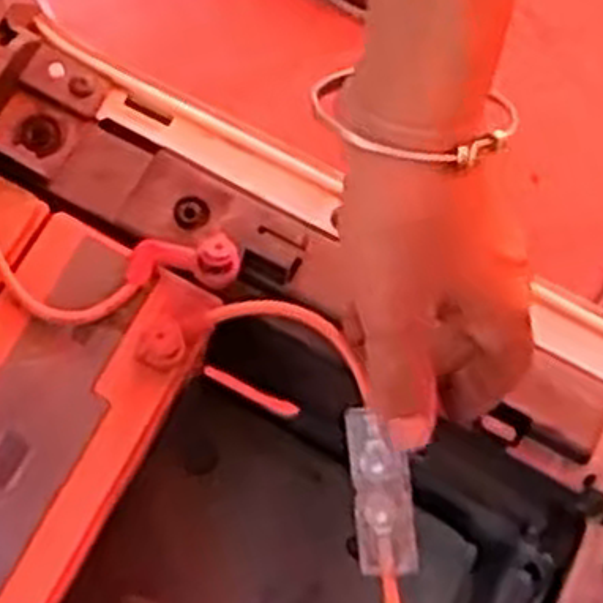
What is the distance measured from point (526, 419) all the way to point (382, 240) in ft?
0.463

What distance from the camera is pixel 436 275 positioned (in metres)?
0.335

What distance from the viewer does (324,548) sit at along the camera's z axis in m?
0.583

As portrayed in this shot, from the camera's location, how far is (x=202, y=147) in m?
0.468

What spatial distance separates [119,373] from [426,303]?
135mm

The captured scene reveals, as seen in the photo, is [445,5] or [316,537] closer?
[445,5]

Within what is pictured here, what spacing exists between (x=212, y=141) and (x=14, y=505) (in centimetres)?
16.4

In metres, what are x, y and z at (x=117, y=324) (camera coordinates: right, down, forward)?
(-0.069, 0.009, 0.432)

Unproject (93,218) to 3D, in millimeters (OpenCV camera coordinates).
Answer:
(-80, -32, 446)

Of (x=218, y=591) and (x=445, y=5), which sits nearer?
(x=445, y=5)

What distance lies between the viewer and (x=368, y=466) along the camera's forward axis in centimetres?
40.9

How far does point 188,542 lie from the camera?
577 mm

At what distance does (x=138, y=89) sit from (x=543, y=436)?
207mm

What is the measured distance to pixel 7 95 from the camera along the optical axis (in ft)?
1.508

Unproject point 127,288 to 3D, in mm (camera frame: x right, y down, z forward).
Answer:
(-65, -5, 434)

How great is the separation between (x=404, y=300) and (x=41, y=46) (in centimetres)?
21.1

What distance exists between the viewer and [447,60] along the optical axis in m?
0.308

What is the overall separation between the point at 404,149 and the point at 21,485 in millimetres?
184

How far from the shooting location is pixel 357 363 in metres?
0.413

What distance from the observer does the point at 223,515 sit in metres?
0.585
